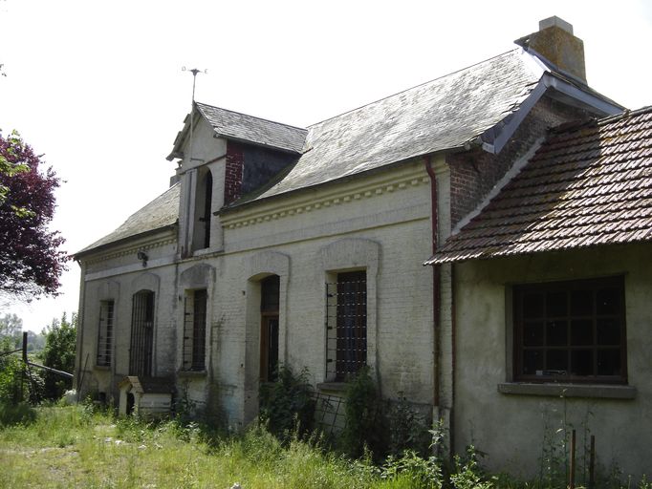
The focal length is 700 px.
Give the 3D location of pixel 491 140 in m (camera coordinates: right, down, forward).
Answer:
(2.43, -1.52, 10.25)

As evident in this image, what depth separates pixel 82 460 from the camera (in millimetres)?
10898

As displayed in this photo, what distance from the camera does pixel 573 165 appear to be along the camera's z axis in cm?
1005

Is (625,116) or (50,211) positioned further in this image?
(50,211)

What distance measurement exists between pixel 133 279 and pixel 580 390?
13288mm

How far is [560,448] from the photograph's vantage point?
334 inches

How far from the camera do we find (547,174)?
10.2m

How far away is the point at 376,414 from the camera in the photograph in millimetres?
10602

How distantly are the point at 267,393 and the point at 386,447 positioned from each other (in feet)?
10.5

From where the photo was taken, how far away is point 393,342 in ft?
35.2

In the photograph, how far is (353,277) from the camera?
12.1 meters

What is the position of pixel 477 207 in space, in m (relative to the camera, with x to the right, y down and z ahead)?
(2.25, -0.55, 10.38)

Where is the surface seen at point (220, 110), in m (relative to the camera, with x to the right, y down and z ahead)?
(-2.52, -3.21, 16.69)

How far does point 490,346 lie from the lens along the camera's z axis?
9.41 metres

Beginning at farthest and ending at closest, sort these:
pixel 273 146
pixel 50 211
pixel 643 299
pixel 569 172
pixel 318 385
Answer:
pixel 50 211 → pixel 273 146 → pixel 318 385 → pixel 569 172 → pixel 643 299

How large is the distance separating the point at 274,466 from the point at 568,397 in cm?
409

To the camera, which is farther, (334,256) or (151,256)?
(151,256)

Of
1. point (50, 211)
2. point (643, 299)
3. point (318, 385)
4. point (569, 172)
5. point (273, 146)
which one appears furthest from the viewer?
point (50, 211)

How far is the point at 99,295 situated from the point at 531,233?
15189 millimetres

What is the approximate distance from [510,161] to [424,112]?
276 centimetres

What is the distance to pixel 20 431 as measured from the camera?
44.3ft

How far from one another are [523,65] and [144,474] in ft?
29.5

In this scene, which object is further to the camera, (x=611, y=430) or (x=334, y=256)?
(x=334, y=256)
